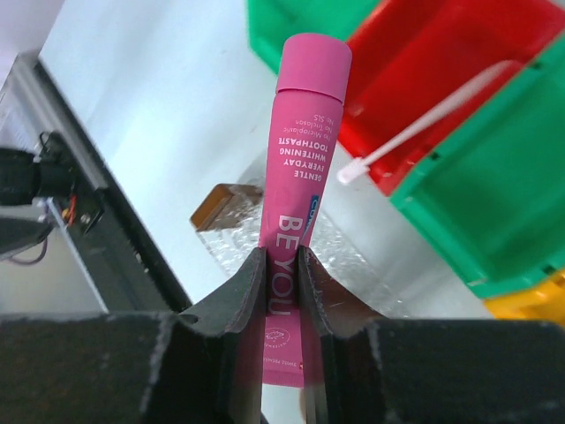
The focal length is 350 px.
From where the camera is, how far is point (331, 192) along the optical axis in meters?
0.394

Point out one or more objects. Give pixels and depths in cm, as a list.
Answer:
- thin toothbrush (425, 119): 31.3 cm
- magenta toothpaste (301, 160): 13.0 cm

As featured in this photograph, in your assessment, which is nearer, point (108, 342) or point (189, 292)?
point (108, 342)

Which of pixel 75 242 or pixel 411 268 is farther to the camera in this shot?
pixel 75 242

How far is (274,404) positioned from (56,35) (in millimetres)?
729

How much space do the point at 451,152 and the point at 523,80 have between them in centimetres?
6.6

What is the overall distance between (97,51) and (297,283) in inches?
24.51

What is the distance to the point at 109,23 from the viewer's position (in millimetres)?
560

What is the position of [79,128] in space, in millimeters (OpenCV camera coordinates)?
(-368, -152, 608)

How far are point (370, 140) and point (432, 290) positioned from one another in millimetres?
163

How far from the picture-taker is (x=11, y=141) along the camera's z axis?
70.8 centimetres

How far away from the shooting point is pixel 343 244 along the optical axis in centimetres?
38.8

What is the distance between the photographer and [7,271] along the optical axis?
2.382 feet

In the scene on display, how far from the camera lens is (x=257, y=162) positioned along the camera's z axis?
0.438 metres

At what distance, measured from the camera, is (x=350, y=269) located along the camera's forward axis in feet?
1.260

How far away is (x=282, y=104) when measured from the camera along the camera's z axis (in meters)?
0.133

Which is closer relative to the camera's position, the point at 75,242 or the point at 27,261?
the point at 75,242

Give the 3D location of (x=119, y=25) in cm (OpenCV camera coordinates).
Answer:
(-26.8, -30.4, 54.9)
